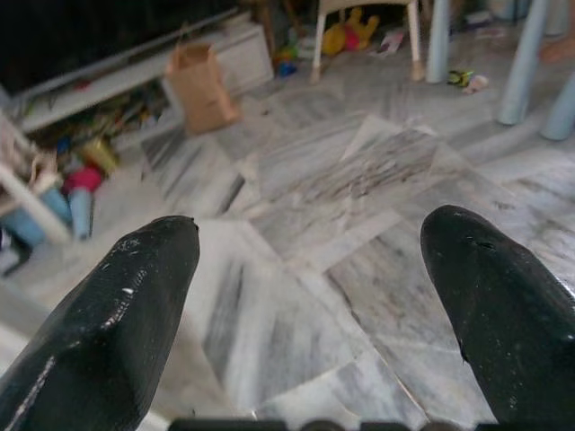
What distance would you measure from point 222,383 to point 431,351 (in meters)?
0.49

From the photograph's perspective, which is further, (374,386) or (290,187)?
(290,187)

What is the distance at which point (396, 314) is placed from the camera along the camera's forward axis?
89.8 cm

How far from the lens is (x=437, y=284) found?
3.86 inches

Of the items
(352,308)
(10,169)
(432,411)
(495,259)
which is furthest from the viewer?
(10,169)

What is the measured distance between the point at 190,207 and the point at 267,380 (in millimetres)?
727

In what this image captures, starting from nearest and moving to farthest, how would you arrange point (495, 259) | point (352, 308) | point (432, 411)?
point (495, 259), point (432, 411), point (352, 308)

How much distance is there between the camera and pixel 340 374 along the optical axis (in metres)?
0.83

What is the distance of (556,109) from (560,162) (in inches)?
7.05

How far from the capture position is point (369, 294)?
953 mm

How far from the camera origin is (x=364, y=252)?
1.05 metres

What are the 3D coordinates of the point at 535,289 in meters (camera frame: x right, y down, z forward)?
(0.042, 0.013, 0.063)

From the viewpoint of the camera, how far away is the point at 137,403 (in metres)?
0.07

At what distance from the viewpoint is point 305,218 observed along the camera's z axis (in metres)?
1.20

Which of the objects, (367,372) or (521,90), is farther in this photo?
(521,90)

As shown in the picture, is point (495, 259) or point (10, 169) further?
point (10, 169)

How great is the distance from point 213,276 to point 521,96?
46.97 inches

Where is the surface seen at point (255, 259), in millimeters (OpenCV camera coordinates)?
(-110, 131, 1118)

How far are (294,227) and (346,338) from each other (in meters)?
0.41

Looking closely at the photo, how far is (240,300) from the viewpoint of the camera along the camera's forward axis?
1025 millimetres

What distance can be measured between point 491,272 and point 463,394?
0.83 metres

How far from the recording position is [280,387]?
0.84 m

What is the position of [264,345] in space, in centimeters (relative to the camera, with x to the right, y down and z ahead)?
(-6.8, 32.3, 91.4)
